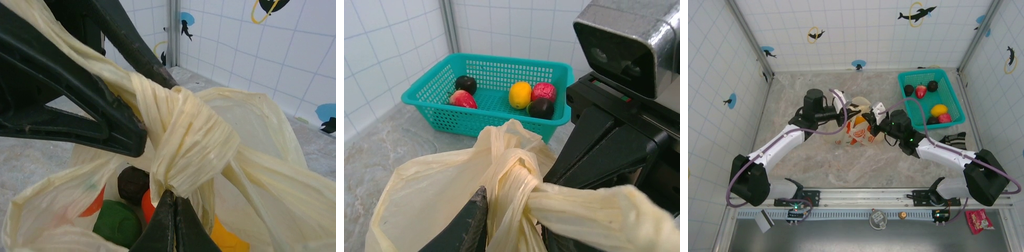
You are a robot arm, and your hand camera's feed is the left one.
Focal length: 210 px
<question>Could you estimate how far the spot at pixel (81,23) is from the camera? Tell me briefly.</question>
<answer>Estimated at 3.8 inches.</answer>
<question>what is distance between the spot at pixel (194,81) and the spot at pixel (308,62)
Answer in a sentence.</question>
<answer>That's roughly 12.7 inches.</answer>
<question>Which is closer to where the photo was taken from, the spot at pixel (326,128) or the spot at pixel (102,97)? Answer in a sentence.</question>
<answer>That would be the spot at pixel (102,97).</answer>
